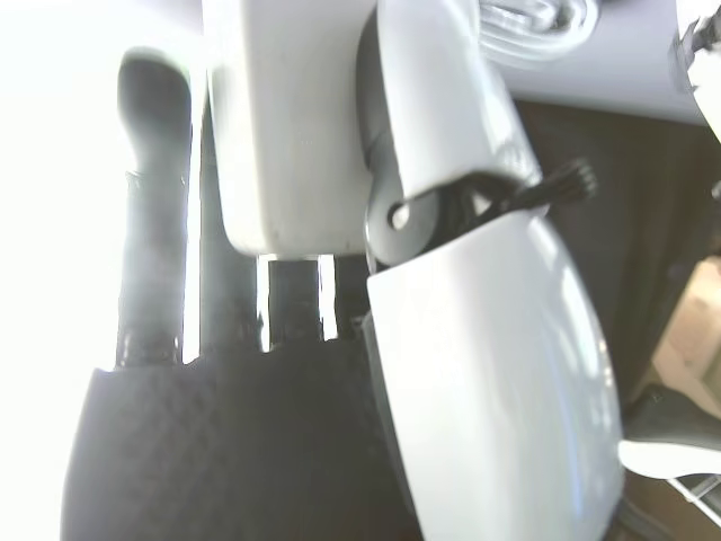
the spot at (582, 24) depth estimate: 0.258m
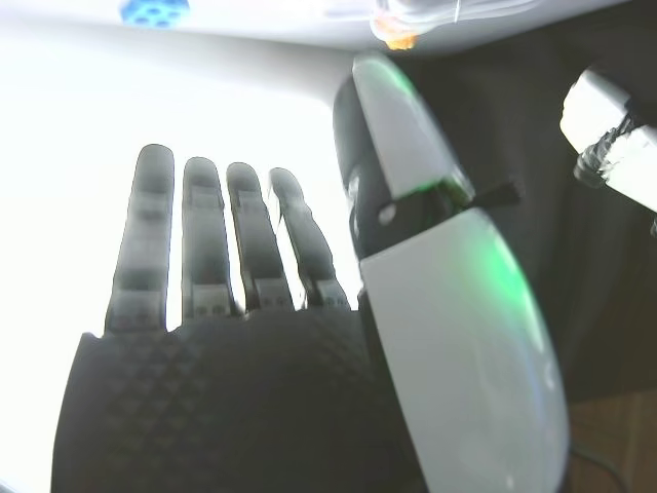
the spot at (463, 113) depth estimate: 0.660m
